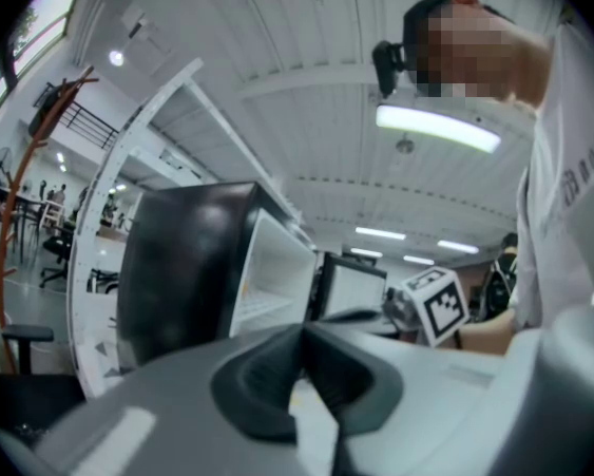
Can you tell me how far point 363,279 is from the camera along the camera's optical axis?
596 millimetres

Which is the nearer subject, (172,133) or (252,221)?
(252,221)

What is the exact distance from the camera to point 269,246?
17.27 inches

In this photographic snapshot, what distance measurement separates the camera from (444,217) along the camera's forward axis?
2620 millimetres

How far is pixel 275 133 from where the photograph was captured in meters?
1.96

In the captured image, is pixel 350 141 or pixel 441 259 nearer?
pixel 350 141

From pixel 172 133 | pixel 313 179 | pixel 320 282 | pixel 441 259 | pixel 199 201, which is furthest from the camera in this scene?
pixel 441 259

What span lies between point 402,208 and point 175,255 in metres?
3.60

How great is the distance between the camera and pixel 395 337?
152 millimetres

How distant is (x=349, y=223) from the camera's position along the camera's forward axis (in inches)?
166.87

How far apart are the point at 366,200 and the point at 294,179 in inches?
57.90

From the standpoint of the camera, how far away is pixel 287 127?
1814mm

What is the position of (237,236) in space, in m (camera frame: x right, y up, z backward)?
(-0.060, 0.001, -0.155)

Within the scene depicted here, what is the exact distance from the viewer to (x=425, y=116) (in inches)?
34.08

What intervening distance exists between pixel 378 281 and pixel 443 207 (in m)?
2.97

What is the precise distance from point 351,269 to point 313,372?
508mm

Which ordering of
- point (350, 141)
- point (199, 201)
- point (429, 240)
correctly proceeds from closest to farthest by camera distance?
point (199, 201) → point (350, 141) → point (429, 240)

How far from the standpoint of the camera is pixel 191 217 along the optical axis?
182mm

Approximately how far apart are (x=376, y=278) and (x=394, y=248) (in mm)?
5172

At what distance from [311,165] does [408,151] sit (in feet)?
5.08

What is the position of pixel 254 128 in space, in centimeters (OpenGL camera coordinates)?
(-49.6, 129.3, -163.3)

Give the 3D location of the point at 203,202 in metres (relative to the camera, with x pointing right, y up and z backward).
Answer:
(-0.118, 0.046, -0.182)

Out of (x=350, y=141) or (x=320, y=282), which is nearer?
(x=320, y=282)
